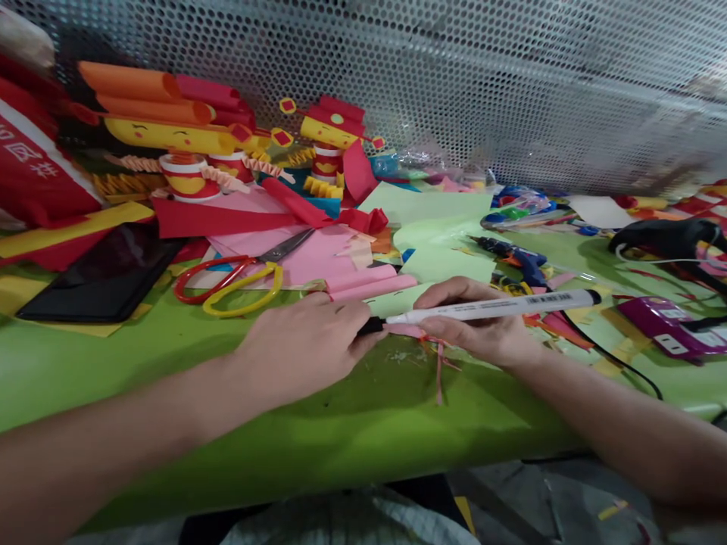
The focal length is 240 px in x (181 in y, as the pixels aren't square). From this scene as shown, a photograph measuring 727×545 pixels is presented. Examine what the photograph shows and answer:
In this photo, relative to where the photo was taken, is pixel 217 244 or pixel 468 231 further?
pixel 468 231

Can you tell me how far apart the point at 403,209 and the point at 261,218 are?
0.240 meters

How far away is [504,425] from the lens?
0.637 feet

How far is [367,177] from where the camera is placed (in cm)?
47.6

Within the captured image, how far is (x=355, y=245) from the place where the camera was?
34.6 cm

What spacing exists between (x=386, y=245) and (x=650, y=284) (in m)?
0.474

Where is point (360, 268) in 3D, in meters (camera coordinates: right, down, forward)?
(-0.004, -0.007, 0.306)

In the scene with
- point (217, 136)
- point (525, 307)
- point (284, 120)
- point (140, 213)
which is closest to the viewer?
point (525, 307)

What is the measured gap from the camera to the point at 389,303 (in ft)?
0.786

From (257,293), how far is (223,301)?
0.034m

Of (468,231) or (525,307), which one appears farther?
(468,231)

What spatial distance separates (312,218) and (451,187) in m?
0.314

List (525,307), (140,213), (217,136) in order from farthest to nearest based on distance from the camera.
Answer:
(140,213), (217,136), (525,307)

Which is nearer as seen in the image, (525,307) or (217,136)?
(525,307)

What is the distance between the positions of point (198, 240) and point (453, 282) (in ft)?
1.036

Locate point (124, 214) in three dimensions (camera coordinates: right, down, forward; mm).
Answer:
(-307, -99, 302)

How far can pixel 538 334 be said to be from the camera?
0.926 ft

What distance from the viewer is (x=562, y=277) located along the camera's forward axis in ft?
1.251

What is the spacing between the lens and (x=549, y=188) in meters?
0.670

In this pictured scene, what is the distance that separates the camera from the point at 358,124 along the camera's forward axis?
42.3cm

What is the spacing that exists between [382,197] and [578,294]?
1.218ft

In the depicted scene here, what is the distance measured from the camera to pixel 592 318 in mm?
322

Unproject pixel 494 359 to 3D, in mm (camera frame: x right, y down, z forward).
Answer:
(89, 78, 162)
